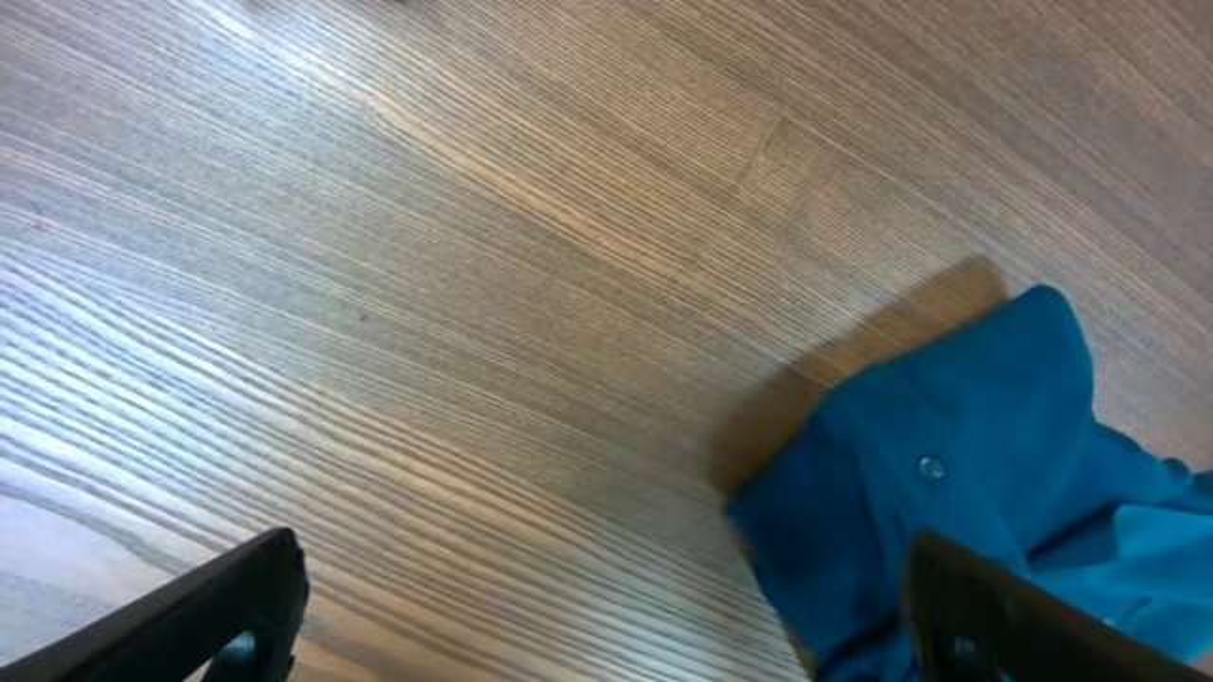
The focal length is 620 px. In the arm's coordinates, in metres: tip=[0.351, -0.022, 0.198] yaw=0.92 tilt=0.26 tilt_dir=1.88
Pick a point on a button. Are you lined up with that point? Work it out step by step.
Button: at (927, 466)
Spot straight below the gripper: (539, 307)
Offset right in the image ≈ 0.186 m
Offset up in the image ≈ -0.074 m
Image right, in the arm's axes = (cos(yaw), sin(yaw)) = (cos(0.92), sin(0.92)) = (0.606, 0.796)
Image up, in the arm's axes = (-sin(yaw), cos(yaw)) = (-0.796, 0.606)
Move = offset right · image right + offset up · image up = 0.186 · (0.606, 0.796) + (-0.074) · (-0.796, 0.606) = (0.172, 0.103) m
Goal = tip + move = (0.351, -0.022) + (0.172, 0.103) = (0.523, 0.081) m
Distance to move = √(0.172² + 0.103²) = 0.200 m
Lined up (within 0.02 m)? 0.200 ≥ 0.02, so no
